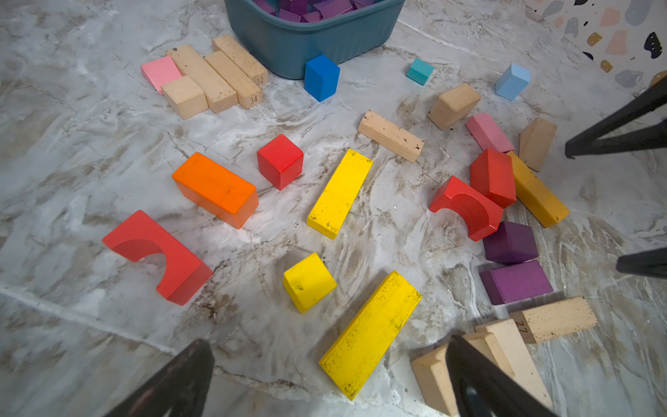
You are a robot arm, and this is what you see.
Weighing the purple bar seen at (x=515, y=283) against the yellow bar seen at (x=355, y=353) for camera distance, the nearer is the yellow bar.
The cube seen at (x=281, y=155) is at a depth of 20.0 centimetres.
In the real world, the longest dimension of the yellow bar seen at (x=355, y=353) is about 8.6 centimetres.
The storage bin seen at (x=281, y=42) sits 24.1 centimetres from the camera.
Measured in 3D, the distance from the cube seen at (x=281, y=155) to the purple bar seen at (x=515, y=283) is 23.1 centimetres.
